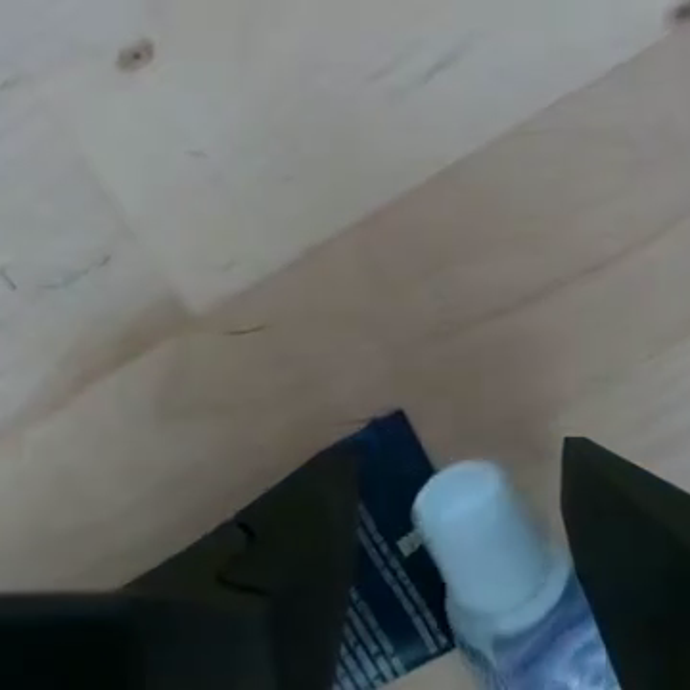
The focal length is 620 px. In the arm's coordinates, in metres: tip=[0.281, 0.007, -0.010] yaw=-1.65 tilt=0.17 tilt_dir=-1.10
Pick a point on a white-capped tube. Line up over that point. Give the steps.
White-capped tube: at (478, 556)
Going straight down, the gripper lands at: (453, 459)
Offset right in the image ≈ 0.002 m
Offset up in the image ≈ -0.011 m
Image right, in the arm's axes = (cos(yaw), sin(yaw)) = (cos(-1.65), sin(-1.65)) = (-0.079, -0.997)
Image up, in the arm's axes = (-sin(yaw), cos(yaw)) = (0.997, -0.079)
Move = offset right * image right + offset up * image up = 0.002 * (-0.079, -0.997) + (-0.011) * (0.997, -0.079) = (-0.011, -0.001) m
Target = tip + move = (0.281, 0.007) + (-0.011, -0.001) = (0.270, 0.006) m
Length of the move = sqrt((-0.011)^2 + (-0.001)^2) = 0.011 m
Lined up already (within 0.02 m)? 0.011 < 0.02, so yes
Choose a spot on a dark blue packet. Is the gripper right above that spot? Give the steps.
Dark blue packet: at (382, 547)
Going straight down, the gripper lands at: (453, 459)
Offset right in the image ≈ -0.013 m
Offset up in the image ≈ -0.012 m
Image right, in the arm's axes = (cos(yaw), sin(yaw)) = (cos(-1.65), sin(-1.65)) = (-0.079, -0.997)
Image up, in the arm's axes = (-sin(yaw), cos(yaw)) = (0.997, -0.079)
Move = offset right * image right + offset up * image up = -0.013 * (-0.079, -0.997) + (-0.012) * (0.997, -0.079) = (-0.011, 0.014) m
Target = tip + move = (0.281, 0.007) + (-0.011, 0.014) = (0.270, 0.021) m
Length of the move = sqrt((-0.011)^2 + 0.014^2) = 0.018 m
Lined up (within 0.02 m)? 0.018 < 0.02, so yes
